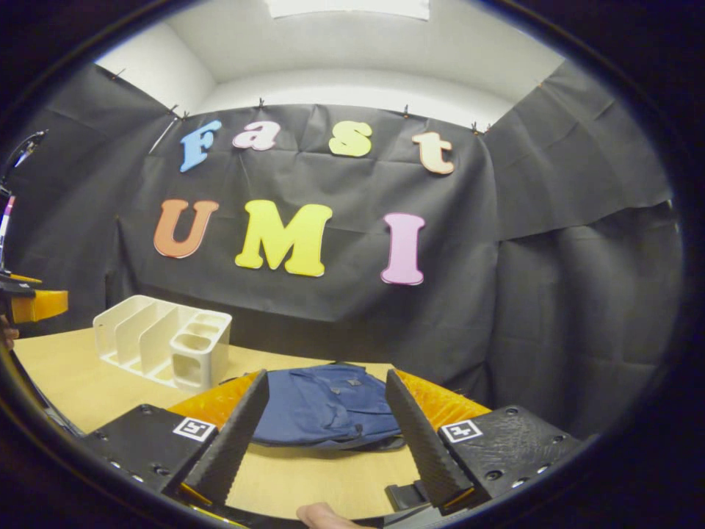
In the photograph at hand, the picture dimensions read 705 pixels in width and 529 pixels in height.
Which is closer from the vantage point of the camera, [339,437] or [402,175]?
[339,437]

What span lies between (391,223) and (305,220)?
31.8 cm

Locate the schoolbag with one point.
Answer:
(323, 408)

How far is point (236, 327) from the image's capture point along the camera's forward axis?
80.5cm

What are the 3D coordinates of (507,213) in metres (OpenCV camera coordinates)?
(0.597, -0.234, 0.768)

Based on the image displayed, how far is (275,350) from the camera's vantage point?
0.812 m

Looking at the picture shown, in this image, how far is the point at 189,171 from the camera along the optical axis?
0.874m

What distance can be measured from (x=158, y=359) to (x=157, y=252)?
622 millimetres

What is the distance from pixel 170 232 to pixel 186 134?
2.185 feet

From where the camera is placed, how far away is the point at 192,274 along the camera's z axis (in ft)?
2.672

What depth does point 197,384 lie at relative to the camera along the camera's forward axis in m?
0.381

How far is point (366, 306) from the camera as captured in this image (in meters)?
0.839

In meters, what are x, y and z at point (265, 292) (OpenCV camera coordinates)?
(-0.314, 0.113, 0.830)

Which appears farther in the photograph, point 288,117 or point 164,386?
point 288,117

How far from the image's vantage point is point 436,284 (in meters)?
0.862

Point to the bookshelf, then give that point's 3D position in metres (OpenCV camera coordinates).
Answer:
(164, 338), at (-0.502, 0.215, 0.472)

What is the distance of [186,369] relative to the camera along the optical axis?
0.375m

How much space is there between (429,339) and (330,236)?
57.6cm

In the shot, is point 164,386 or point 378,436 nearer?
point 378,436
